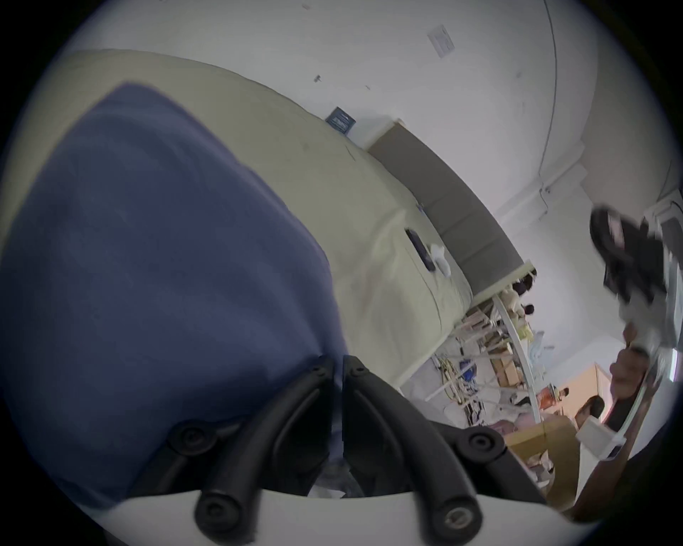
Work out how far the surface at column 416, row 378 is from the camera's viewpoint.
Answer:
I'd estimate 113.7 centimetres.
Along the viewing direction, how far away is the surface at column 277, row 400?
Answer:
6.6 centimetres or so.
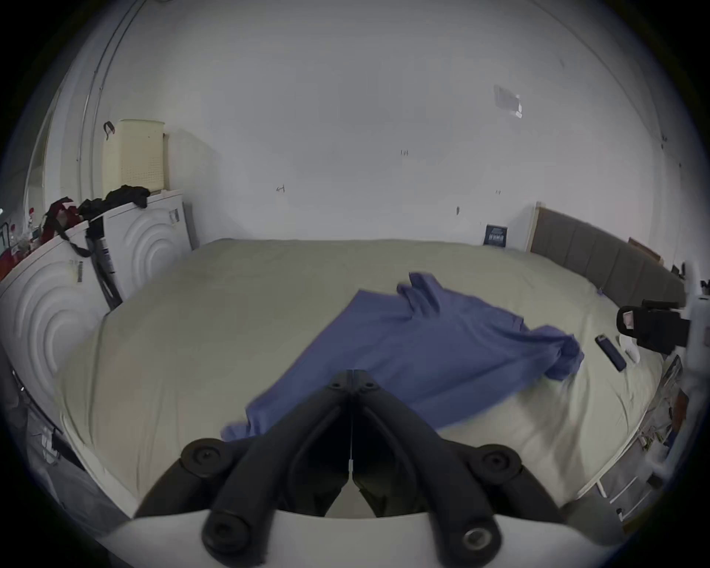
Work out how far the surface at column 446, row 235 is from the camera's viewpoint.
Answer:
I'd estimate 112.8 centimetres.
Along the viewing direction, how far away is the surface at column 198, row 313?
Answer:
43.8 centimetres or so.
